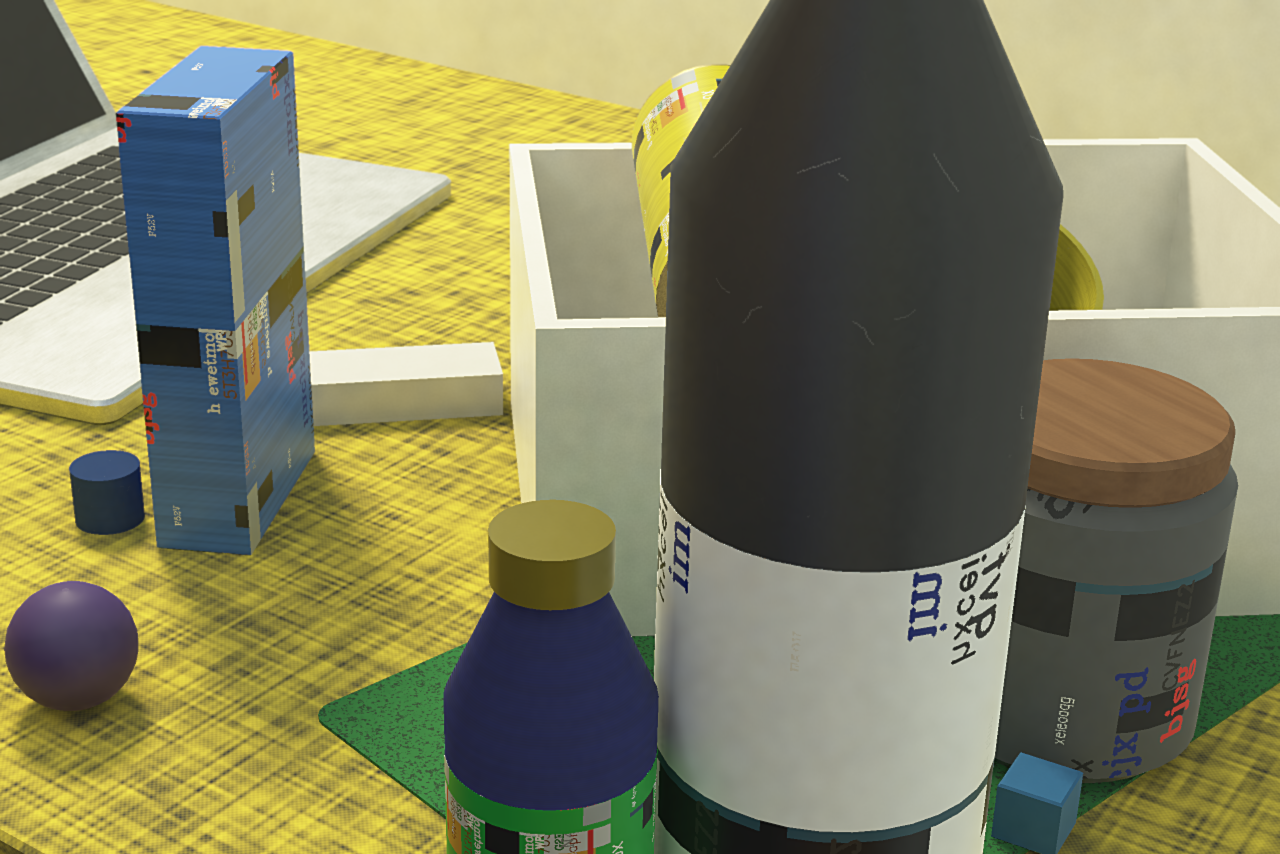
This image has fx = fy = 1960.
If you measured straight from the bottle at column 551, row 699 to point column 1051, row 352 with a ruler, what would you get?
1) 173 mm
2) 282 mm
2) 282 mm
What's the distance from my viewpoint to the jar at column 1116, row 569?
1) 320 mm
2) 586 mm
2) 586 mm
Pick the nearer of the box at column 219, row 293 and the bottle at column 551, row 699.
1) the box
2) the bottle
2) the bottle
